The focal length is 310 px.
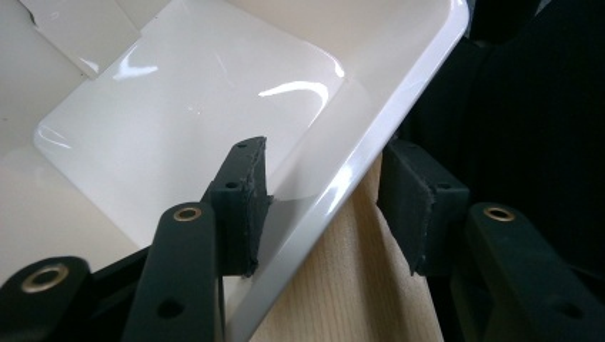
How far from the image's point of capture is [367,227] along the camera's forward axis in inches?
5.19

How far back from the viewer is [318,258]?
0.129 m

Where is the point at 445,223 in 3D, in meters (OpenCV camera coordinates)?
(0.036, 0.013, 0.078)

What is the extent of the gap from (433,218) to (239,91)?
0.138m

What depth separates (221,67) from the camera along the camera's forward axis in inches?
7.40

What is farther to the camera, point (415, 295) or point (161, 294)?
point (415, 295)

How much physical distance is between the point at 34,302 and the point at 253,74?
0.157 meters

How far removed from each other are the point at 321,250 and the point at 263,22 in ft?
0.491

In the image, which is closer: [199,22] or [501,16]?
[199,22]

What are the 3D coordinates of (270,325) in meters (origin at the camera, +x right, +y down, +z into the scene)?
(-0.013, 0.061, 0.122)

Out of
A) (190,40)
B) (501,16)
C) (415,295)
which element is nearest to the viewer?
(415,295)

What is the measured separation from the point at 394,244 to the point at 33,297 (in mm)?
114

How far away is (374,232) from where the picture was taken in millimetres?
131

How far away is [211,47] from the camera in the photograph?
0.635 feet

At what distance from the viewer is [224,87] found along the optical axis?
18.3 centimetres

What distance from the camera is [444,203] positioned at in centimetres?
7.6

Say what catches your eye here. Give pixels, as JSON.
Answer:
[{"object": "white box", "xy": [179, 120]}]

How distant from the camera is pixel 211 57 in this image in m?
0.191
